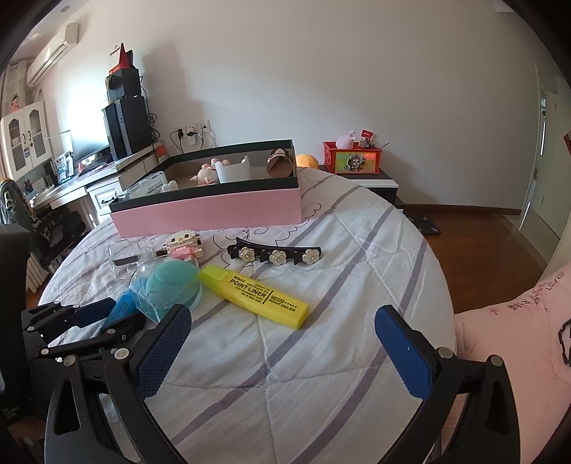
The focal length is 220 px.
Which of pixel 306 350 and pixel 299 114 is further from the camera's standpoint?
pixel 299 114

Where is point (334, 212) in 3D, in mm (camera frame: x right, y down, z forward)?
(67, -41, 272)

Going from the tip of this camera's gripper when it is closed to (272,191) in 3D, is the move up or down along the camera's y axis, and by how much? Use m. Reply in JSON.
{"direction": "up", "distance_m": 0.095}

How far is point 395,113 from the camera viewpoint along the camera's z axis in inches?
45.15

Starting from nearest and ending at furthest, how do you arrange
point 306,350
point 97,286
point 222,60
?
point 306,350
point 97,286
point 222,60

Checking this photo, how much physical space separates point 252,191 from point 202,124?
1.303 metres

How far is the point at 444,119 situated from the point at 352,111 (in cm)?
78.6

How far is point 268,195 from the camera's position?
242mm

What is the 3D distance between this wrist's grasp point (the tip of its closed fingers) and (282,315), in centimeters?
2.3

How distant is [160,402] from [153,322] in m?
0.076

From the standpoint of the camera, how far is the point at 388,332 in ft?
0.293

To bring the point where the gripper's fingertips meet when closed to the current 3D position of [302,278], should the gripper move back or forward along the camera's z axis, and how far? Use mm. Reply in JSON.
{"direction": "forward", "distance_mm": 58}

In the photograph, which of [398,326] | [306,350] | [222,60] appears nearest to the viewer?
[398,326]

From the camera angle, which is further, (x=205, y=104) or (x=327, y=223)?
(x=205, y=104)

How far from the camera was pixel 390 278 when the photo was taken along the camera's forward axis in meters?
0.174

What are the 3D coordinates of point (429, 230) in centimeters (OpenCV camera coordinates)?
(110.9, -10.9, 137.3)

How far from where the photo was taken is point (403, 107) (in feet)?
3.647

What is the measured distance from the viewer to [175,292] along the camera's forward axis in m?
0.160

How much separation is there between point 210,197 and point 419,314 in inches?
9.52

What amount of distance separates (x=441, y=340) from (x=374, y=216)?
17.3 centimetres

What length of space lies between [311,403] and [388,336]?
0.061 metres

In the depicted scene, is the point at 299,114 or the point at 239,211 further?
the point at 299,114

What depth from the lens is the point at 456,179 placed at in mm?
1396

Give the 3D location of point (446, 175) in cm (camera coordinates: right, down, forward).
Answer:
(137.9, -57.3, 138.4)

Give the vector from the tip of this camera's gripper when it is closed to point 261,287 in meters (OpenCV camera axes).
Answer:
(-0.016, -0.003, 0.041)

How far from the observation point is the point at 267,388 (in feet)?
0.374

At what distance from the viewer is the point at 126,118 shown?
0.875 meters
